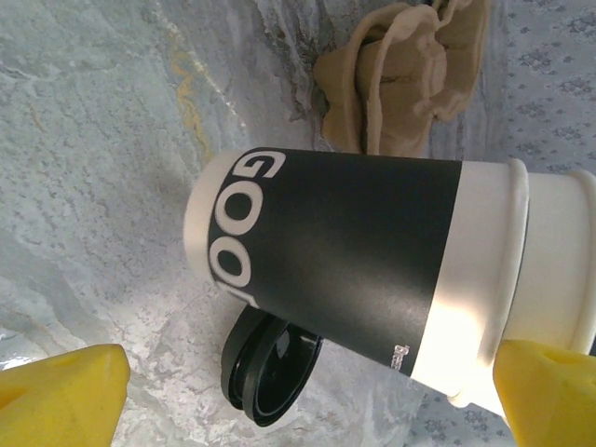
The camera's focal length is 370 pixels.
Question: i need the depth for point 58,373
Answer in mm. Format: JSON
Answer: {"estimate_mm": 73}

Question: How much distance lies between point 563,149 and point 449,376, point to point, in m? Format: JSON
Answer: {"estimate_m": 0.839}

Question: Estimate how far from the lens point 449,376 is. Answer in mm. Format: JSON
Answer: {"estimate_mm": 104}

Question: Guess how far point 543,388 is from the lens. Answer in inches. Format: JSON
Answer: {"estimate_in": 2.9}

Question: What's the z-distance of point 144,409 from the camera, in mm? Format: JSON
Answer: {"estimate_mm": 211}

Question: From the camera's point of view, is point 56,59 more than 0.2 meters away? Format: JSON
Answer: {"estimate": false}

